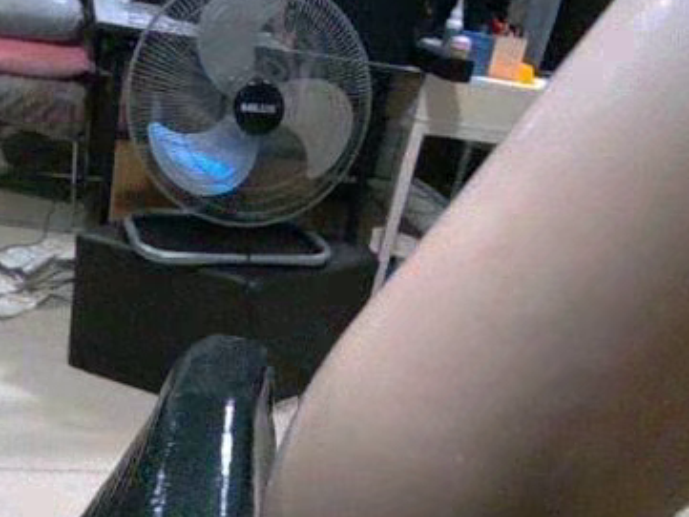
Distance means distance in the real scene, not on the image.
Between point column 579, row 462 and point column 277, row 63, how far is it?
about 121.8 cm
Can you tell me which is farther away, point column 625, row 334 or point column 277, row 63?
point column 277, row 63
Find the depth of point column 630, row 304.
about 6.3 cm
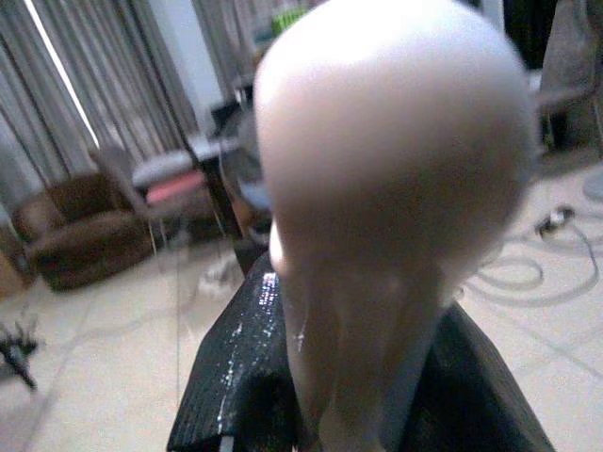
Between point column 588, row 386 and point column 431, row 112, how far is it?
about 108.1 cm
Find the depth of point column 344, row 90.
about 4.8 cm
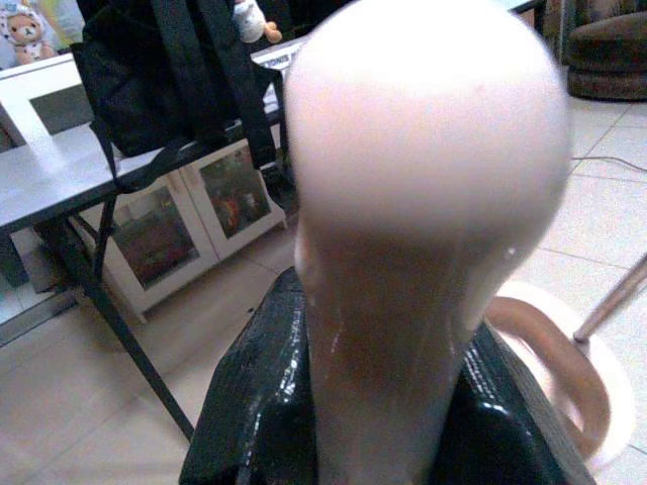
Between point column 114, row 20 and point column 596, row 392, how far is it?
about 75.5 cm
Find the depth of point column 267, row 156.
about 65.4 cm
